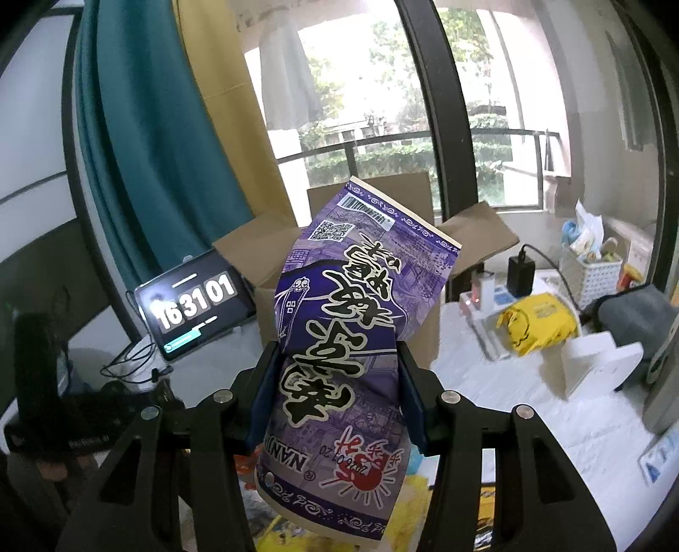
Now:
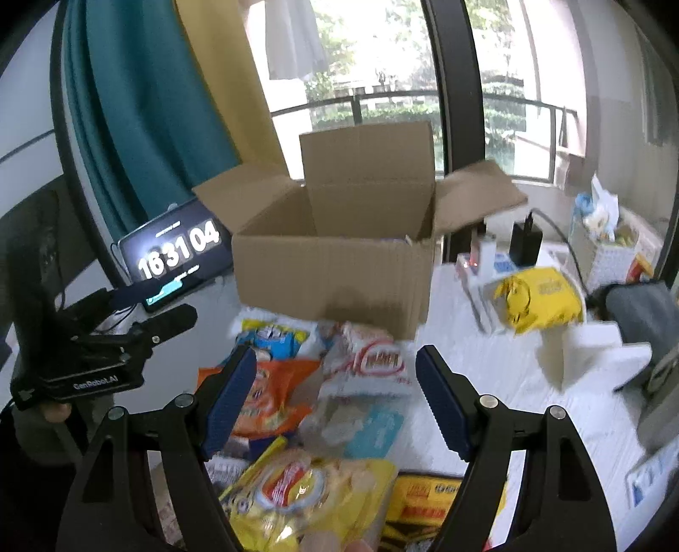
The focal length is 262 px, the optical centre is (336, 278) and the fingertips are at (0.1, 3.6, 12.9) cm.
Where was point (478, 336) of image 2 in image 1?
[486, 363]
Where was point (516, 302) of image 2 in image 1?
[516, 328]
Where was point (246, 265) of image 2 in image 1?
[270, 317]
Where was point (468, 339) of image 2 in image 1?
[477, 367]
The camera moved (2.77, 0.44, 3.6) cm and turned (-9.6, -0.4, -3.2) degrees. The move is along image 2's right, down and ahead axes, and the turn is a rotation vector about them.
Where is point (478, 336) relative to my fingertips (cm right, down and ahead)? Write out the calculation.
In image 1: (486, 363)
Lens distortion: too large to triangulate
Depth ≈ 29.3 cm
Right of the camera ≈ 18.2 cm
Down from the camera ≈ 7.5 cm
Offset = (right, down, depth) − fingertips = (18.2, 7.5, 29.3) − (0.1, 3.6, 12.9) = (18.1, 3.9, 16.4) cm
Between the fingers? no
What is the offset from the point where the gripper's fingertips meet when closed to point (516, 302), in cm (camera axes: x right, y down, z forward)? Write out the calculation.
In image 1: (516, 328)
Lens distortion: too large to triangulate
Depth ≈ 24.8 cm
Right of the camera ≈ 20.7 cm
Down from the camera ≈ 2.8 cm
Offset = (right, down, depth) − fingertips = (20.7, 2.8, 24.8) − (0.1, 3.6, 12.9) = (20.6, -0.8, 11.9) cm
Between the fingers? no
